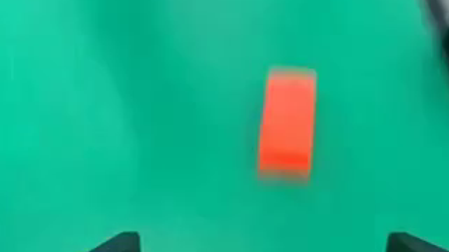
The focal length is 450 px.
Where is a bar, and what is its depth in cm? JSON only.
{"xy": [287, 122], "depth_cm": 28.2}
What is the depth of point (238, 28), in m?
0.345
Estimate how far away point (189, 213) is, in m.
0.286
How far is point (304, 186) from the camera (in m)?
0.291
